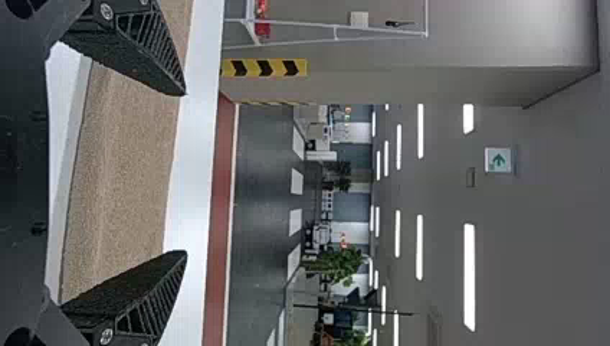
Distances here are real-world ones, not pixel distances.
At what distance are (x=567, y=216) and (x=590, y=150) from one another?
19.74 inches

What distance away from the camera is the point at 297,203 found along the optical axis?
25.093 ft

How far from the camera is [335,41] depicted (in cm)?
216.8

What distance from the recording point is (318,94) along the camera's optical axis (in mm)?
2682

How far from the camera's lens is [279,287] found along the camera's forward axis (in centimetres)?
575.2

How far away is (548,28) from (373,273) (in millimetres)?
9744

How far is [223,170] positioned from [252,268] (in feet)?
5.281

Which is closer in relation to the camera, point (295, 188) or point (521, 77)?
point (521, 77)

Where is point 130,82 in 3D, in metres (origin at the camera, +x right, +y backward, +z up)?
(-0.219, -0.378, 0.108)

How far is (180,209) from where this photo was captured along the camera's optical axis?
1.706ft

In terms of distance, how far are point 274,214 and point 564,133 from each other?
392.0 centimetres

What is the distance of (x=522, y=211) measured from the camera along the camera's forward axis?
2780mm

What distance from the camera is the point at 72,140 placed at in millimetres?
310

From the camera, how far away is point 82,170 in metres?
0.315

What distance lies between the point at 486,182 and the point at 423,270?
3.006 meters

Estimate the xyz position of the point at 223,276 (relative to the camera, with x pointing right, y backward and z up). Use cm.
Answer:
(-81.1, -294.1, -98.4)

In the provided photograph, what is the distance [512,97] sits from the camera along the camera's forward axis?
100.75 inches

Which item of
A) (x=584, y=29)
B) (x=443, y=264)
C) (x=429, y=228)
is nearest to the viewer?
(x=584, y=29)

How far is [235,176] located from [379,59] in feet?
6.055

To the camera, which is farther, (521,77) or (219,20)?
(521,77)

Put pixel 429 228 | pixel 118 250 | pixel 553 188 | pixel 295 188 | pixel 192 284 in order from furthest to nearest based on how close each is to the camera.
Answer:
pixel 295 188, pixel 429 228, pixel 553 188, pixel 192 284, pixel 118 250

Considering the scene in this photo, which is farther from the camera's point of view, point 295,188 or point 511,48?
point 295,188

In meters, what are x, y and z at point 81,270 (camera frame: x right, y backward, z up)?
(-0.235, -0.318, -0.101)
